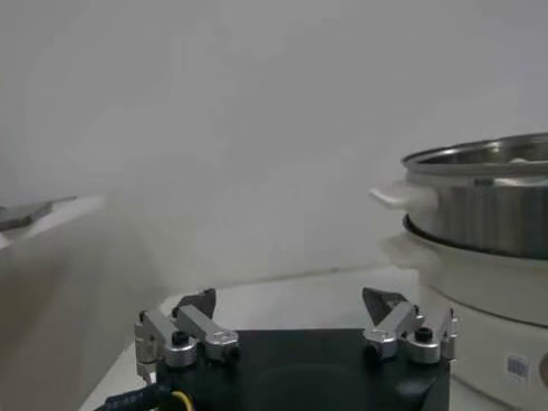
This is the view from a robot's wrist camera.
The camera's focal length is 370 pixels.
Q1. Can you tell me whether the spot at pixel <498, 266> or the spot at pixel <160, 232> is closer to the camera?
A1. The spot at pixel <498, 266>.

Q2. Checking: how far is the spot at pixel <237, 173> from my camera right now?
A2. Roughly 0.687 m.

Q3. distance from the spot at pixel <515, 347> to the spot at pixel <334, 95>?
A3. Roughly 0.487 m.

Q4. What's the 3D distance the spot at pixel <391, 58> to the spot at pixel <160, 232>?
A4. Roughly 0.529 m.

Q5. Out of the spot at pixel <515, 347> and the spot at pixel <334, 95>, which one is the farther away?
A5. The spot at pixel <334, 95>.

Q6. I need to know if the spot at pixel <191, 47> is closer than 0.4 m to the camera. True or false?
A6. False.

